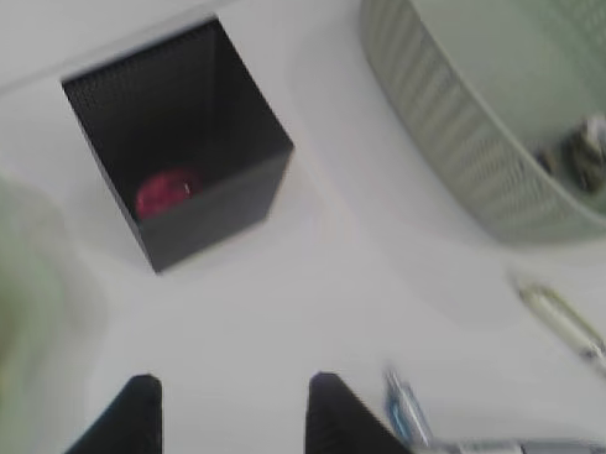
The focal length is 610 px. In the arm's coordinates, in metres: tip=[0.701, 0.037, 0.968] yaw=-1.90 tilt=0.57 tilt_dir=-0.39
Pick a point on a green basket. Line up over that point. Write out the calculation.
Green basket: pixel (490, 68)
Going straight down, the gripper lands at: (215, 395)
Error right in the image ~ 0.166 m
Error up in the image ~ 0.196 m
Image right, in the arm's axes = (cos(yaw), sin(yaw)) = (cos(-1.90), sin(-1.90)) = (-0.323, -0.946)
Image up, in the arm's axes = (-sin(yaw), cos(yaw)) = (0.946, -0.323)
Move = error right * image right + error up * image up = 0.166 * (-0.323, -0.946) + 0.196 * (0.946, -0.323) = (0.132, -0.220) m
Target = tip + move = (0.701, 0.037) + (0.132, -0.220) = (0.833, -0.183) m
Length of the move = sqrt(0.132**2 + (-0.220)**2) = 0.257 m
Lined up before the move (within 0.02 m)? 0.257 >= 0.02, so no
